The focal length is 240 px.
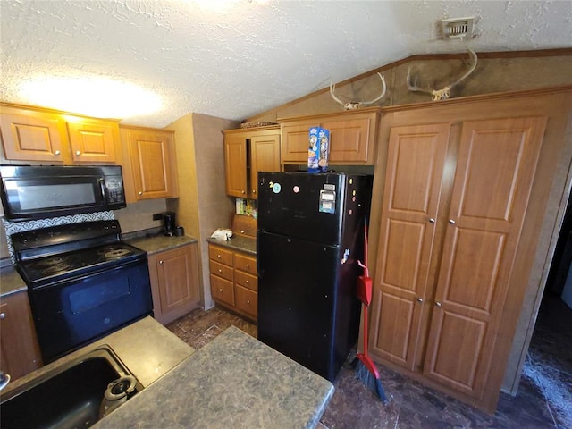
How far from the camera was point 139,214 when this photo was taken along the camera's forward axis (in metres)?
2.72

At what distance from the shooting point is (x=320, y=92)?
228 centimetres

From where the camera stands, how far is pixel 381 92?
199cm

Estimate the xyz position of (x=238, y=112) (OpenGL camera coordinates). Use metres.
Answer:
(-0.52, 1.11, -2.57)

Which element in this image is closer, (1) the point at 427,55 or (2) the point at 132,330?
(2) the point at 132,330

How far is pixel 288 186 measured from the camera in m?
1.70

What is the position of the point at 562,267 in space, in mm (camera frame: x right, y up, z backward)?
(3508, -674, -3023)

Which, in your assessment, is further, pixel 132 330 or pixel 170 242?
pixel 170 242

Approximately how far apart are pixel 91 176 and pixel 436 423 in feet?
10.5

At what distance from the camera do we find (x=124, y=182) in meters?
2.32

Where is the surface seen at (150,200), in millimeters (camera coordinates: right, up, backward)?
(-1592, 163, -2803)

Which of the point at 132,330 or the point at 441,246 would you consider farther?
the point at 441,246

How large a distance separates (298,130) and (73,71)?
153 centimetres

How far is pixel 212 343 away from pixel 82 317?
5.49ft

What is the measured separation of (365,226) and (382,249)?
0.22 metres

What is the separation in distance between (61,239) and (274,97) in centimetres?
233

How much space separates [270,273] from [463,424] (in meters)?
1.63

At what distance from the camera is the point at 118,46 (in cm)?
133

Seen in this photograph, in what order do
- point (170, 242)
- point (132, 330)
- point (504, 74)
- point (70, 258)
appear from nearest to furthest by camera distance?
point (132, 330)
point (504, 74)
point (70, 258)
point (170, 242)

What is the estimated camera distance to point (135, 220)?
8.83 feet

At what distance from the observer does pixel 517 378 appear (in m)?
1.73

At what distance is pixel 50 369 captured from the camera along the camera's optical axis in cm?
86

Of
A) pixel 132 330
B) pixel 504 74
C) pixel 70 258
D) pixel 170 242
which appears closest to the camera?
pixel 132 330
